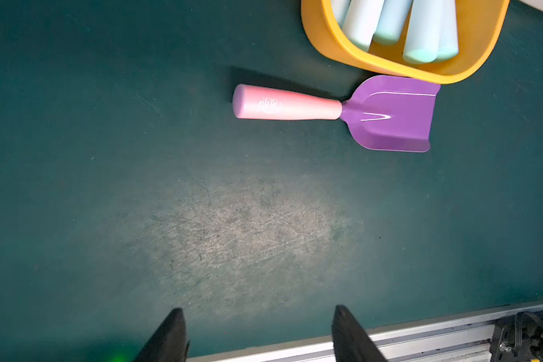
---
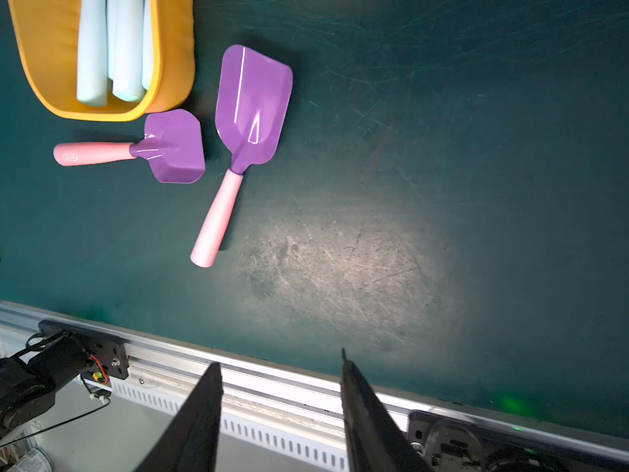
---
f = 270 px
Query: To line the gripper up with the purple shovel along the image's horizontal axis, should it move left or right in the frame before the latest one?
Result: Right
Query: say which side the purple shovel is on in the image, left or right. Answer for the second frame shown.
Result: Left
